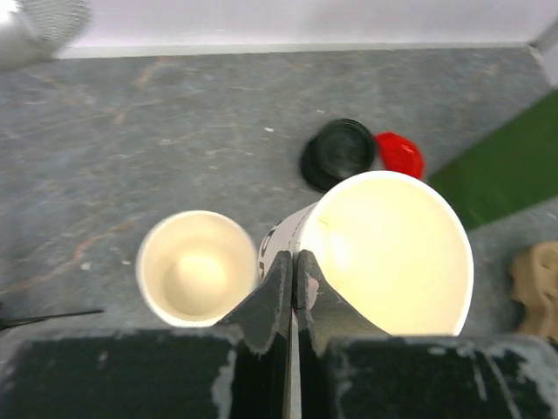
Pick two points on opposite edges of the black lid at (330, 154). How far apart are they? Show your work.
Actual size: about 11.5 cm
Opposite edges: (301, 170), (371, 134)
Apparent size = sqrt((371 - 301)^2 + (170 - 134)^2) = 79 px
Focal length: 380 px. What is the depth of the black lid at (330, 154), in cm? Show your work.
Distance from the camera = focal length * actual size / apparent size = 380 * 11.5 / 79 = 55.3 cm
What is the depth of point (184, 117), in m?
0.577
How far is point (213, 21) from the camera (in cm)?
59.5
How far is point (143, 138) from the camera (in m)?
0.551
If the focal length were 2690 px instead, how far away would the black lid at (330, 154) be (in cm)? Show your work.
Distance from the camera = focal length * actual size / apparent size = 2690 * 11.5 / 79 = 391.6 cm
